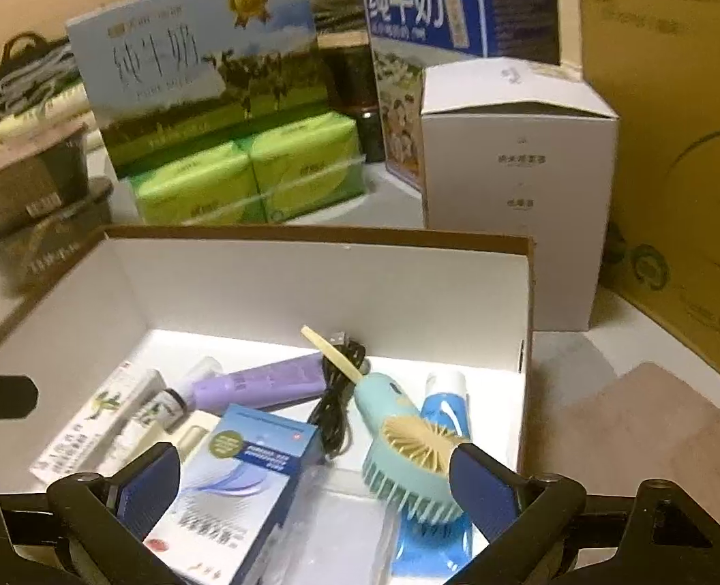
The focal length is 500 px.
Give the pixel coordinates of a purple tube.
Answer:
(258, 384)

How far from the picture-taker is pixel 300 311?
0.39 meters

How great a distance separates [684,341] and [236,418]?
0.36 metres

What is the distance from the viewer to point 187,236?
0.37 m

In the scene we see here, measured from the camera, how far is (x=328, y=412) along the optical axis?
0.34 m

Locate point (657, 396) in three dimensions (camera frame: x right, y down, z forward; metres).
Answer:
(0.225, 0.073, 0.330)

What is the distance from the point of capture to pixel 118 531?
0.221 feet

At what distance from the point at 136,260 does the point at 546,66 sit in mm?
387

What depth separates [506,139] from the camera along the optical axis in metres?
0.31

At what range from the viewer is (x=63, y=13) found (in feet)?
3.95

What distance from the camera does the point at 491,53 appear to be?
39.7 centimetres

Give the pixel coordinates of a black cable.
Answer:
[336,401]

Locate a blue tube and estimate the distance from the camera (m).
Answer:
[442,401], 0.322 m

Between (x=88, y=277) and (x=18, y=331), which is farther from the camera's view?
(x=88, y=277)

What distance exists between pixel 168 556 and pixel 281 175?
0.43 m

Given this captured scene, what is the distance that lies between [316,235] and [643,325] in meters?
0.29

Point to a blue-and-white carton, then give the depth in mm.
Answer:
[235, 489], 268 mm

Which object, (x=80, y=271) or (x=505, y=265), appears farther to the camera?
(x=80, y=271)

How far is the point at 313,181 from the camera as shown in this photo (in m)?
0.58

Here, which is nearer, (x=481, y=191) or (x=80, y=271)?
(x=481, y=191)

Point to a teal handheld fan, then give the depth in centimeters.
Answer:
(404, 464), 24.3 centimeters

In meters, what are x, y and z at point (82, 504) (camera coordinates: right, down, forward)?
(-0.048, 0.037, 0.074)
